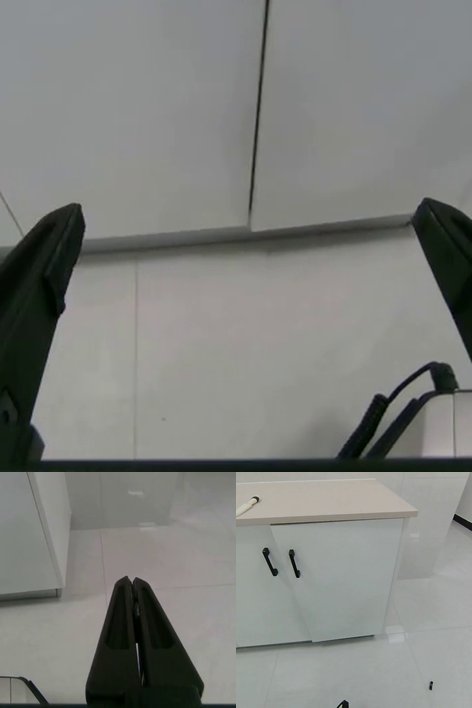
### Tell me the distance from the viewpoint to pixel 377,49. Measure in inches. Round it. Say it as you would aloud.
Twenty-two inches.

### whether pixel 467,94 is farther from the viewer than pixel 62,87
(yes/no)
Yes.

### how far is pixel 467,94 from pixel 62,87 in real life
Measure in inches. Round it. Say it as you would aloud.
Twenty-two inches.

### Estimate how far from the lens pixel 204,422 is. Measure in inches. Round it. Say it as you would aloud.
Twenty-seven inches.

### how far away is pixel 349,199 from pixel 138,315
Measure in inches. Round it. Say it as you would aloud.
Seventeen inches.

